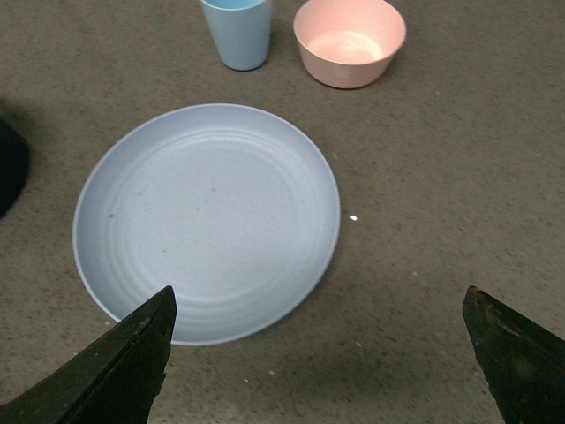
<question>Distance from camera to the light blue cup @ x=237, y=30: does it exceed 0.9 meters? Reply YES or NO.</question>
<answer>NO</answer>
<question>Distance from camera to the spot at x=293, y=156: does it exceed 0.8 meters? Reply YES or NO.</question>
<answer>NO</answer>
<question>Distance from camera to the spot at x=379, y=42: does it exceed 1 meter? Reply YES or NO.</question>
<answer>NO</answer>
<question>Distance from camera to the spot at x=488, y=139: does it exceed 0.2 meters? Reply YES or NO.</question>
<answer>YES</answer>
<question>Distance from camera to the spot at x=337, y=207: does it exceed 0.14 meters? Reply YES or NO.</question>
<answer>YES</answer>
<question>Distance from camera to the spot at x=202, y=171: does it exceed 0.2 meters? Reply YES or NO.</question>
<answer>YES</answer>
